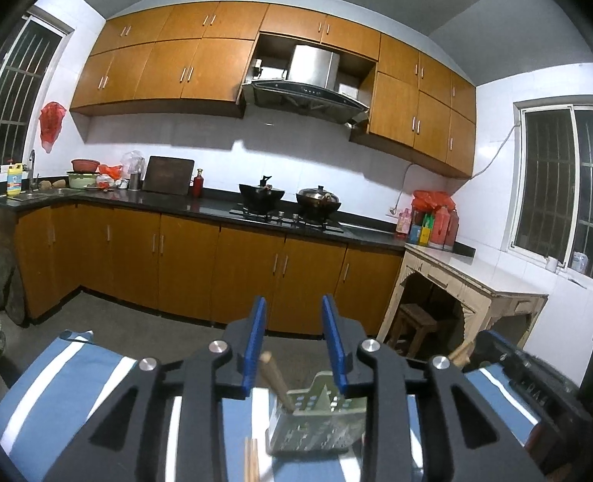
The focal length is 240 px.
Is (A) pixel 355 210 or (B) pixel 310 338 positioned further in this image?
(A) pixel 355 210

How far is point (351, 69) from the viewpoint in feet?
5.108

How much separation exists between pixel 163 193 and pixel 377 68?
1.930m

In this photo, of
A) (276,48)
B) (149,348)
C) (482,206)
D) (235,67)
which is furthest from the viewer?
(482,206)

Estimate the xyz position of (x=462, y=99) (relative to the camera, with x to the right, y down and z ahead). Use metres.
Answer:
(1.527, -1.308, 1.468)

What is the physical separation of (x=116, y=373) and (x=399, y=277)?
1.530m

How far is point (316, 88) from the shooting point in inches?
50.11

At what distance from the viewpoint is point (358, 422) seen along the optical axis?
22.0 centimetres

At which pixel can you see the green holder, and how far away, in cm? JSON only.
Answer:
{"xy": [318, 420], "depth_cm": 20.7}

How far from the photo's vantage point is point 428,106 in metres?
1.459

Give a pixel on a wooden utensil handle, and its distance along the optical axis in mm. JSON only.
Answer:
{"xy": [277, 382], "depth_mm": 160}

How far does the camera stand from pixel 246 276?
1392 millimetres

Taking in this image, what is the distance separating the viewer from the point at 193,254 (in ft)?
4.312

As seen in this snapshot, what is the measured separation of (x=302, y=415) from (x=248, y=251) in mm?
1196

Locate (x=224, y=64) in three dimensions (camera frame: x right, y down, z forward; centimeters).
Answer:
(-48.6, -120.9, 123.4)

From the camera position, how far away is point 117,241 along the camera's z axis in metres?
1.222

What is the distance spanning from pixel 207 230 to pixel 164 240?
29.7cm

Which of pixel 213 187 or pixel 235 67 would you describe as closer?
pixel 235 67

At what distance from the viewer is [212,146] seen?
5.606 ft
